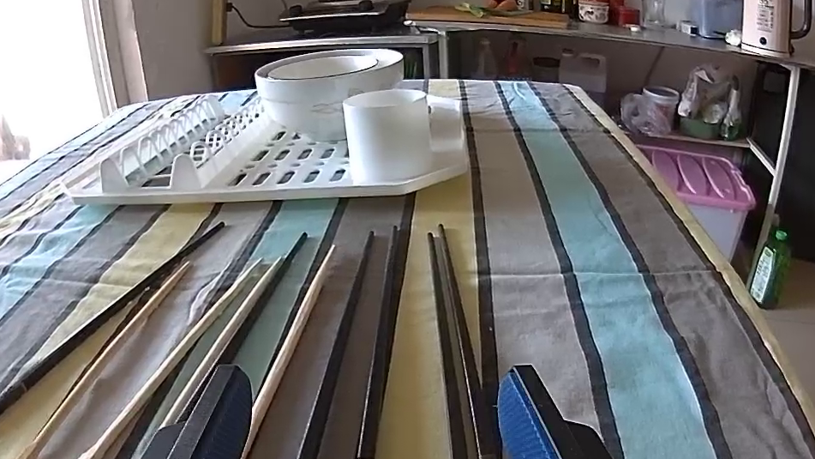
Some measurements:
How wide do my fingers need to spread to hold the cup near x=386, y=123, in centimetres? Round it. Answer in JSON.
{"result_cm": 6}
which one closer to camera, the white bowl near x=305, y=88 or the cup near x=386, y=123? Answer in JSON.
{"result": "cup"}
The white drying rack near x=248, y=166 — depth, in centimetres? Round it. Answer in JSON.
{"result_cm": 48}
